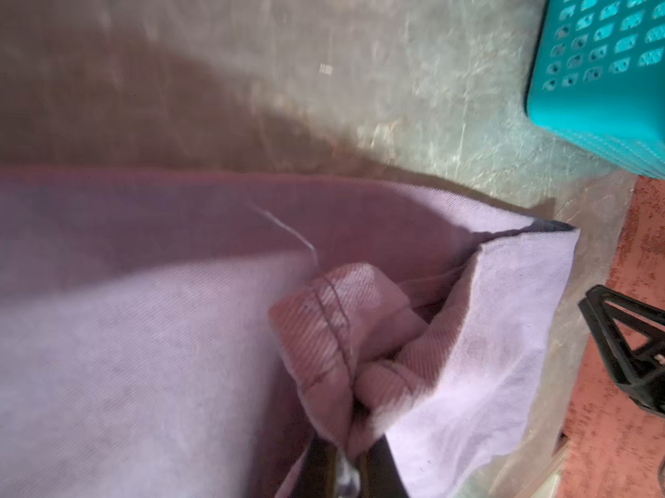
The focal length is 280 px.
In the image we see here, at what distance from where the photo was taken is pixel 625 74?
0.482 feet

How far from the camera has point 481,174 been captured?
0.197m

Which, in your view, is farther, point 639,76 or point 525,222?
point 525,222

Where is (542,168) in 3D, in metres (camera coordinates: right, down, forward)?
(0.186, -0.066, 0.236)

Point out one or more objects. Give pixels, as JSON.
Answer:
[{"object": "trousers", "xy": [340, 336]}]

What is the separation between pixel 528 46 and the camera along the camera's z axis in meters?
0.192

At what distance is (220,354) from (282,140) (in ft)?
0.294

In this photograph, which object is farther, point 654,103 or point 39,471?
point 654,103

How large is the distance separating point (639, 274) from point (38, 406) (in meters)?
0.695

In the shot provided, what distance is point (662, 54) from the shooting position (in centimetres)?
13.2

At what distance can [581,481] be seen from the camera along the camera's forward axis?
0.523 m

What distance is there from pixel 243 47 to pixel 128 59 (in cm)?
3.9

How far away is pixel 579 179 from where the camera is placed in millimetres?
277

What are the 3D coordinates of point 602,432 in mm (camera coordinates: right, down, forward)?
(499, 318, 491)

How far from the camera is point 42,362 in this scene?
9.4cm

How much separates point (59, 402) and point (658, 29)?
11.88 inches

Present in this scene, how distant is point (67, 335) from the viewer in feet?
0.317

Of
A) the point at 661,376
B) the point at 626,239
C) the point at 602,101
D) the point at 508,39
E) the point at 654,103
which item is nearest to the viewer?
the point at 654,103
